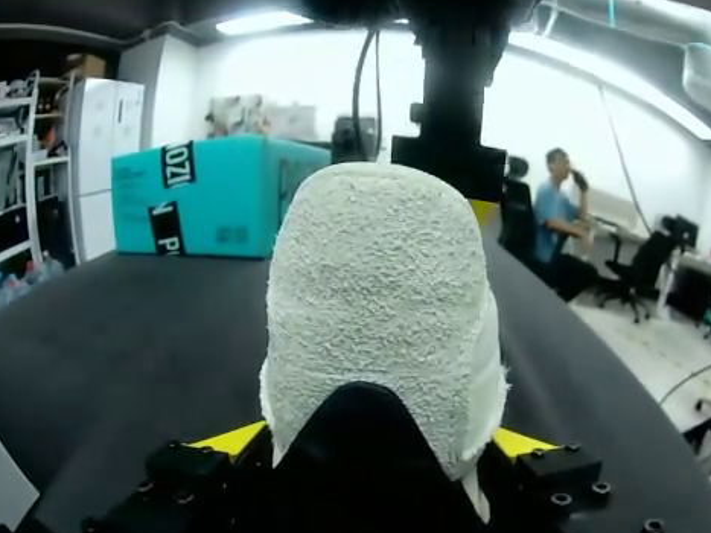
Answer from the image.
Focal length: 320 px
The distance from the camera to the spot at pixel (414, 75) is 2770 mm.
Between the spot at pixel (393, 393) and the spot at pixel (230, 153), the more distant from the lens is the spot at pixel (230, 153).
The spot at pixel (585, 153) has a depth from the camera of 2673 mm.
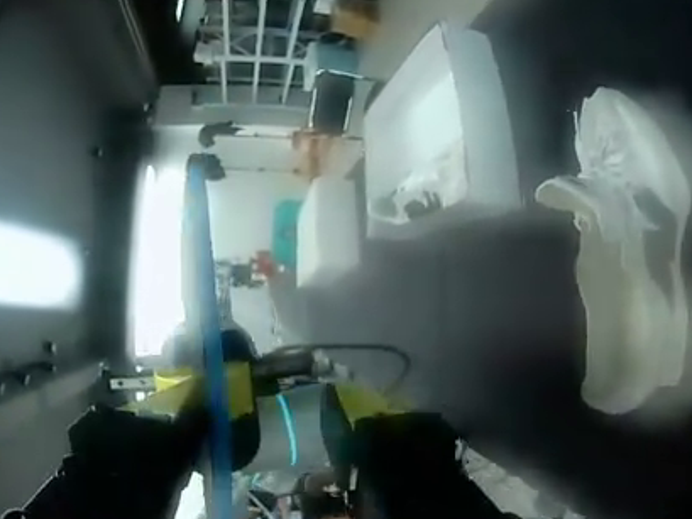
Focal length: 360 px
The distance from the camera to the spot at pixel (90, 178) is 3487 mm.
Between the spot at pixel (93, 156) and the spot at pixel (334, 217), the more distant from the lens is the spot at pixel (93, 156).
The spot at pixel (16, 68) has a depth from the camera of 1651 mm.
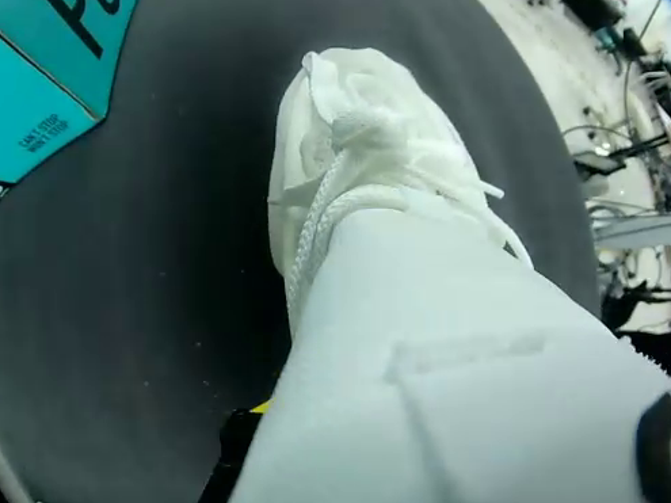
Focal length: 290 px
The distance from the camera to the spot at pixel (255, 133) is 155 mm.
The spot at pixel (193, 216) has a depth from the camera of 146 mm.
